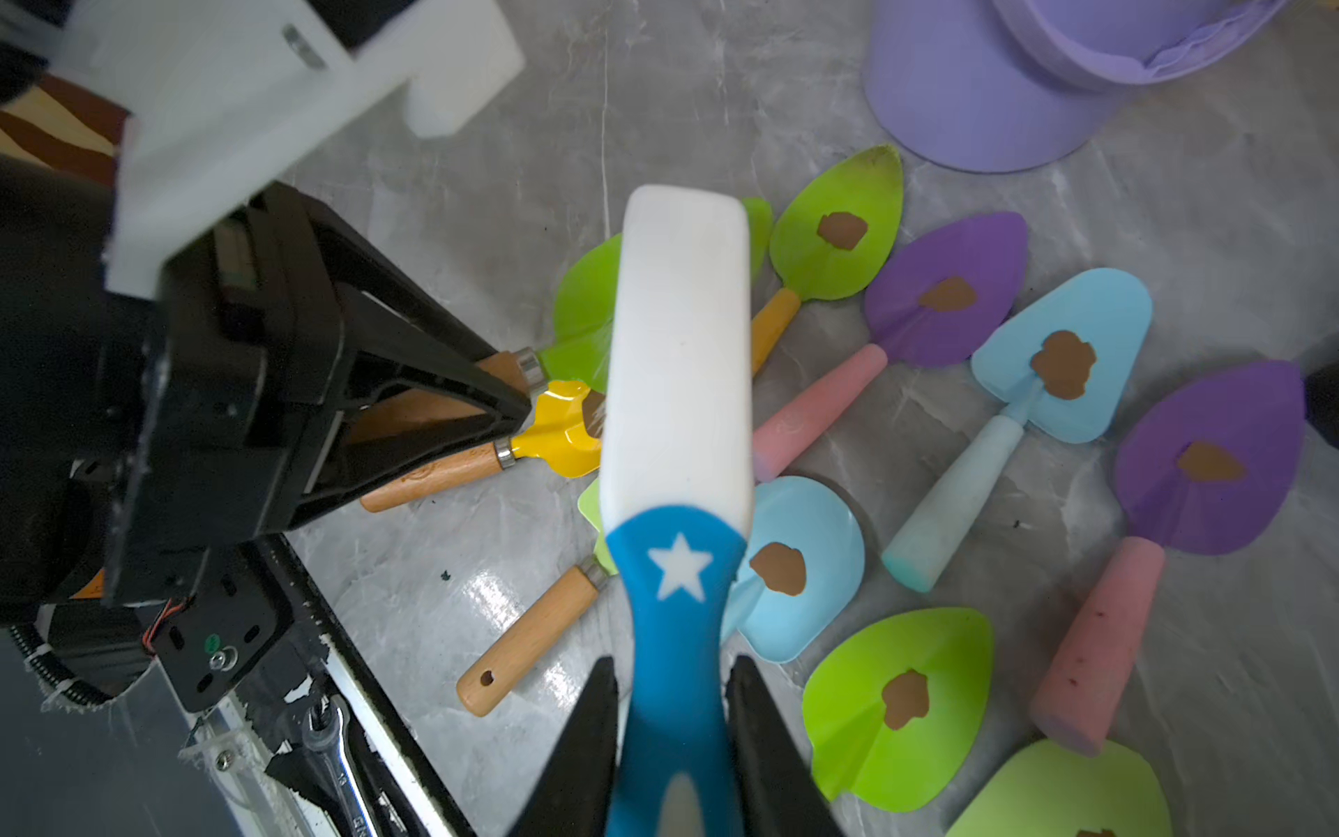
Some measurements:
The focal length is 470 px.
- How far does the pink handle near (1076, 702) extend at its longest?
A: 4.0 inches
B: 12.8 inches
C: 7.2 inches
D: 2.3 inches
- A
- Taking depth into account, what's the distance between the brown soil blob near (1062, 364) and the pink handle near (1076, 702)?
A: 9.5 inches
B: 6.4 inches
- B
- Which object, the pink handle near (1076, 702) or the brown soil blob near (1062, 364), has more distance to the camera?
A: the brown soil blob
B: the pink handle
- A
